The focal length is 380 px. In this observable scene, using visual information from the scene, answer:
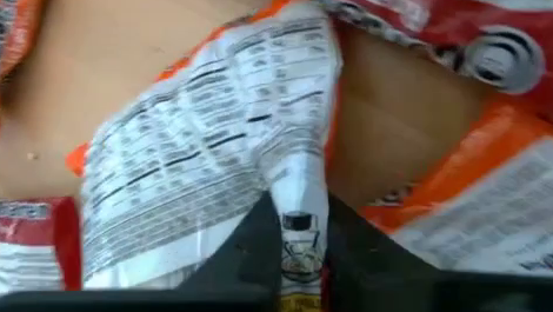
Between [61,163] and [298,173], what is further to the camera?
[61,163]

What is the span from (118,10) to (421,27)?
12.8 centimetres

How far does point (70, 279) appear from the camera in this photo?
0.508 ft

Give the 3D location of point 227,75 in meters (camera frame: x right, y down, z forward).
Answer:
(-0.014, -0.023, 0.109)

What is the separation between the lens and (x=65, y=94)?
7.14 inches

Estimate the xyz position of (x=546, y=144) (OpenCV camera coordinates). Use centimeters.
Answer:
(6.4, -0.3, 9.4)

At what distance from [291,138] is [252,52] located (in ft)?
0.096

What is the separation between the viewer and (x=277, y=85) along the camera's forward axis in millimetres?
103

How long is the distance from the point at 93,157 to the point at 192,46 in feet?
0.186

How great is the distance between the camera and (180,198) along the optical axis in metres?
0.107

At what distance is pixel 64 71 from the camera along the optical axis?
17.9 cm

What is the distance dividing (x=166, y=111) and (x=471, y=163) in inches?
3.45

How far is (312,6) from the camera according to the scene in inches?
4.20

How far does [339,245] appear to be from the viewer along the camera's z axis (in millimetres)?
75

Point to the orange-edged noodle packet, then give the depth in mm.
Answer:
(231, 157), 104 mm

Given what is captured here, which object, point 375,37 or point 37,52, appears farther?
point 37,52

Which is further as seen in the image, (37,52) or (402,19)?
(37,52)

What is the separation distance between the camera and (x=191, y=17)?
0.146m
